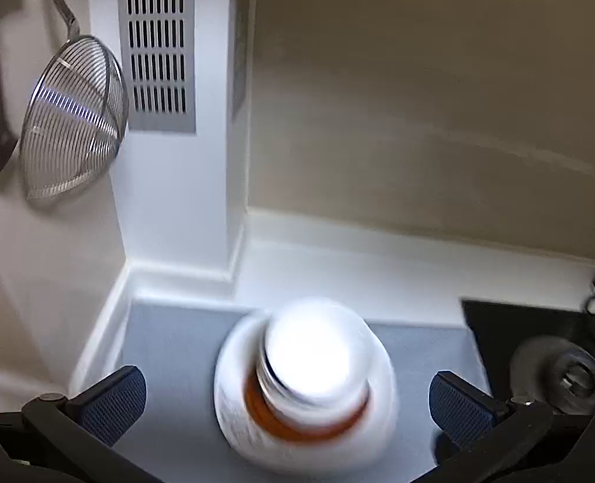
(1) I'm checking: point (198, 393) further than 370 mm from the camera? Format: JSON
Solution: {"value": true}
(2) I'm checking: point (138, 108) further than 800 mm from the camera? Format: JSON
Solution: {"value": false}
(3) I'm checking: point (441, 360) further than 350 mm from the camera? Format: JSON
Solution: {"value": true}
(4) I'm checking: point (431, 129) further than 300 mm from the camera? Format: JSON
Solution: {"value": true}
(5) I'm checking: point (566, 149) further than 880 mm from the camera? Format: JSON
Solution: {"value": false}
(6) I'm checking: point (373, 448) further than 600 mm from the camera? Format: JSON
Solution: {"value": false}
